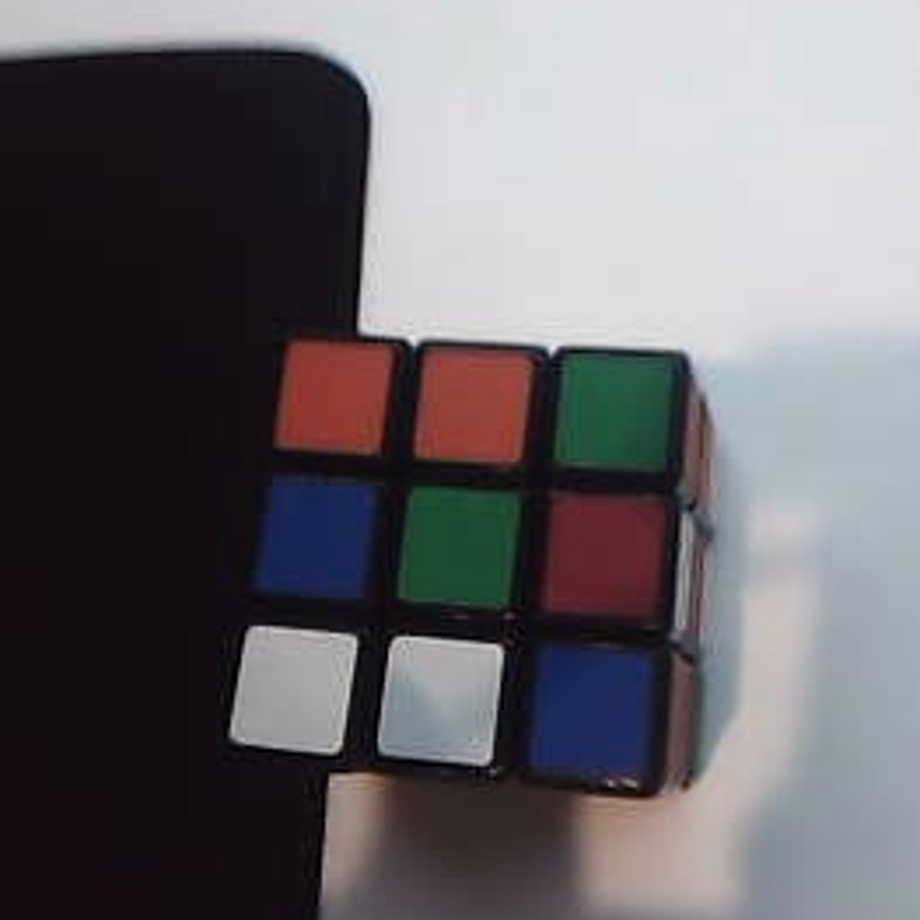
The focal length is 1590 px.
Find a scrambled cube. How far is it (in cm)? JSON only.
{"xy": [480, 557], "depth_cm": 20.3}
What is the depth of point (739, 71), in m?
0.280
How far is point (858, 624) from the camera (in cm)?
25.3
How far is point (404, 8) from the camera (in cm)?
29.1
